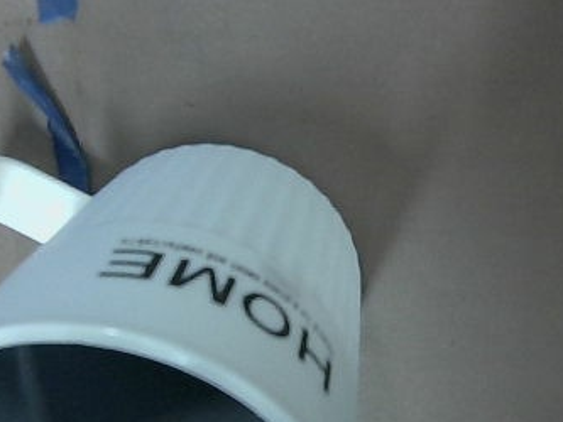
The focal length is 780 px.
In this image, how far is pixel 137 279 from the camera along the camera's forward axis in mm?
128

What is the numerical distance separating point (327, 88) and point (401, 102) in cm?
1.8

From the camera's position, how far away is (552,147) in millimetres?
191

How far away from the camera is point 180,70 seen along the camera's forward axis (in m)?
0.197

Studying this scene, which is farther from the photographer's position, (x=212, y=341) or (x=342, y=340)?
(x=342, y=340)

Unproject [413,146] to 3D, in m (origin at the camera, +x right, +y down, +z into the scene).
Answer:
(0.033, -0.016, 0.196)

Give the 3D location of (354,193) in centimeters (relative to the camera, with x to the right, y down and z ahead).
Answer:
(1.9, -0.5, 20.3)

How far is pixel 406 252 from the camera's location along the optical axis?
0.207 meters

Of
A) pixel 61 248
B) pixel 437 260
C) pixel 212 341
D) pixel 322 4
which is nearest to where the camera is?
pixel 212 341

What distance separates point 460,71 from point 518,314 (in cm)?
6.9

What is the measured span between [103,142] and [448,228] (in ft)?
0.302

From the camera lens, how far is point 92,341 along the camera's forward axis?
4.41 inches

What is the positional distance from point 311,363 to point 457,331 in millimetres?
94

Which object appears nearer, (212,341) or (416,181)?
(212,341)

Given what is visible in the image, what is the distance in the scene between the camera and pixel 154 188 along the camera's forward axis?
0.170 meters

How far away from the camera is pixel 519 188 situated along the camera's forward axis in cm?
19.6

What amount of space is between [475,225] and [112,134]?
0.097 m

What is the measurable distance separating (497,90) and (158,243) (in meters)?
0.094

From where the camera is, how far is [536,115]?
0.619ft

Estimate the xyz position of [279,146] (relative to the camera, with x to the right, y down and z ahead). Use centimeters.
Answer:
(0.0, -1.6, 20.1)

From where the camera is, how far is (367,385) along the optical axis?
22.5 cm

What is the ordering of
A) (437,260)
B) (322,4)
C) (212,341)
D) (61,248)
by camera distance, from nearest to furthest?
(212,341), (61,248), (322,4), (437,260)

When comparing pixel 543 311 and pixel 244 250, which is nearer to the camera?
pixel 244 250
